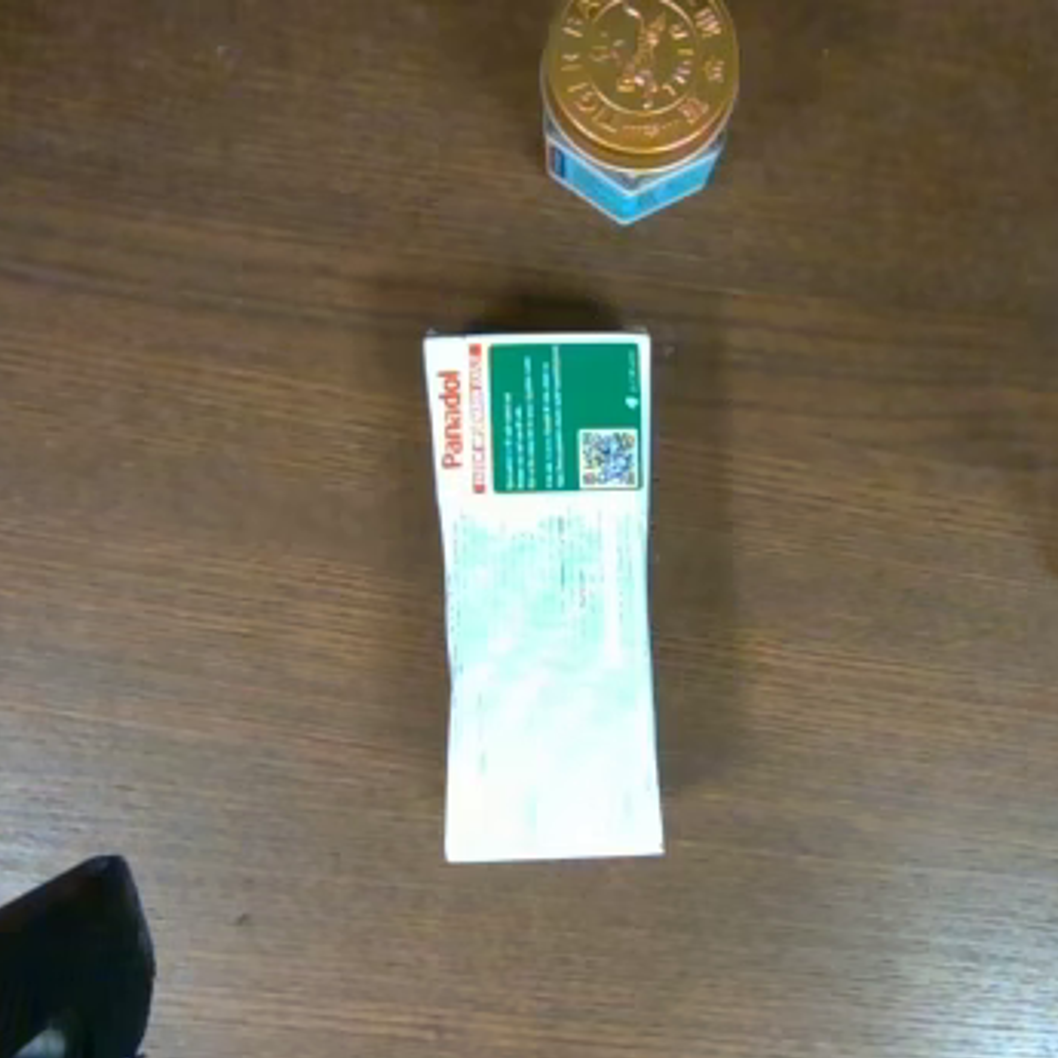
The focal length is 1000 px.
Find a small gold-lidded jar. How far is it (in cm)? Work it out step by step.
Location: (639, 65)
Edge pixels: (547, 111), (731, 111)
Span in the image = 731 - 547 = 184 px
Actual span ~ 3.7 cm
Distance from the camera = focal length * actual span / span in the image = 1000 * 3.7 / 184 = 20.1 cm
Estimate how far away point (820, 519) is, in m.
0.258
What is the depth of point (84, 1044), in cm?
8.5
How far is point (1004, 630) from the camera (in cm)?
26.3
